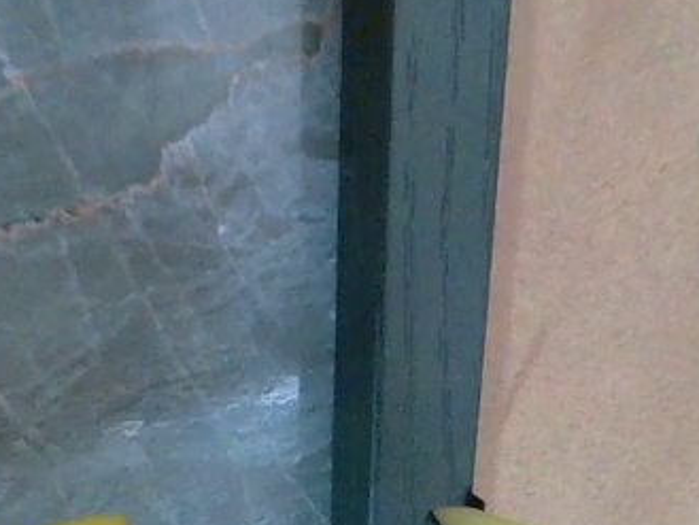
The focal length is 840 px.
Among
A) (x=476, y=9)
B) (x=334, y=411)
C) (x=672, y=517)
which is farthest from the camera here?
(x=672, y=517)

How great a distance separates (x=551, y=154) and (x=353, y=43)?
0.03 metres

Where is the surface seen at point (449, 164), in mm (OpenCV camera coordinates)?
(12, -12, 103)

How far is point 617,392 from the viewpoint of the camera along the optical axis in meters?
0.14

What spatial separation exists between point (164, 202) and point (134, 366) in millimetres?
22

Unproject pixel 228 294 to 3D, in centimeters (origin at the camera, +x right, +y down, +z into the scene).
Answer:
(-1.6, 0.4, 11.1)

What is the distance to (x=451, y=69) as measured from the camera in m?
0.10

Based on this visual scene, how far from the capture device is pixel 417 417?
113 millimetres

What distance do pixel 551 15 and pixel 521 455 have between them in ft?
0.22

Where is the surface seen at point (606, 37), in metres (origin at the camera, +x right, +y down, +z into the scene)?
(0.035, -0.031, 0.116)

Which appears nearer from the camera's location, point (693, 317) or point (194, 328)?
point (194, 328)

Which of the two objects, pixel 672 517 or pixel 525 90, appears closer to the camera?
pixel 525 90

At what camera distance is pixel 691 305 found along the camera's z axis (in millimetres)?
138

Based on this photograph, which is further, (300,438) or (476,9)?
(300,438)

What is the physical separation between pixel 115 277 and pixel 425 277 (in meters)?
0.04

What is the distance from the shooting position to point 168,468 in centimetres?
11.5

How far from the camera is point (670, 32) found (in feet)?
0.39

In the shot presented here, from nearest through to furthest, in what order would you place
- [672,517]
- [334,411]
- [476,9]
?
1. [476,9]
2. [334,411]
3. [672,517]

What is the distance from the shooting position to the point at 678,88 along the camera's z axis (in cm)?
12.3

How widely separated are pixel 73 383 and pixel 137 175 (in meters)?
0.03

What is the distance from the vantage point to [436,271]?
0.351 feet

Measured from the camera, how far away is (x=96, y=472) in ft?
0.36
